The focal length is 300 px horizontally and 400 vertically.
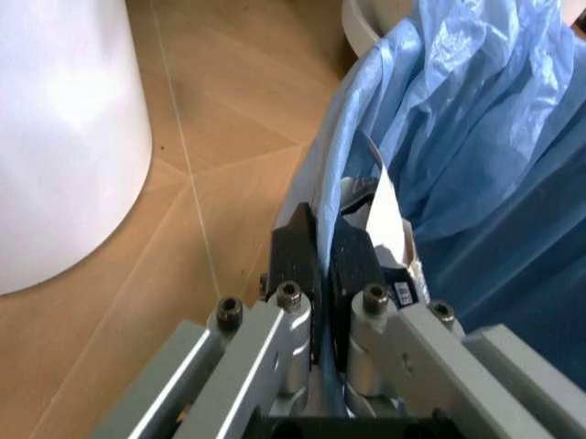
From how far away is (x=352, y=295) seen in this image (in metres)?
0.09

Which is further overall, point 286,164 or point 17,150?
point 286,164

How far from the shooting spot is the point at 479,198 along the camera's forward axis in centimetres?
19.7

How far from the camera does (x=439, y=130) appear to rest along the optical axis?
182 millimetres

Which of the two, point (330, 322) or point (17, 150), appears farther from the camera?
point (17, 150)

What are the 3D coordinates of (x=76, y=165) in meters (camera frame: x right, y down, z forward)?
(-0.225, -0.042, 0.310)

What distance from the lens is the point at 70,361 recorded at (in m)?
0.33

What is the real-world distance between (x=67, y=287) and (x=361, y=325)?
41.4cm

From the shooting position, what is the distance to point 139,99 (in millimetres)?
405

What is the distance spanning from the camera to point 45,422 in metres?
0.30

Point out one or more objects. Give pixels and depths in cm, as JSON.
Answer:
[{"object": "blue liner", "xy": [475, 136], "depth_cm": 18.0}]

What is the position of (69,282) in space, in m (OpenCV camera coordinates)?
(-0.279, 0.059, 0.371)

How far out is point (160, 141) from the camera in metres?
0.49

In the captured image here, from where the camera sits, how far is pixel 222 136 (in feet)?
1.71

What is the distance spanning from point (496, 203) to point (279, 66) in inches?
20.41

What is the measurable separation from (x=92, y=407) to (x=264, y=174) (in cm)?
32.7

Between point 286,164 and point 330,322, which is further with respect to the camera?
point 286,164

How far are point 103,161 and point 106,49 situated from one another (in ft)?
0.31
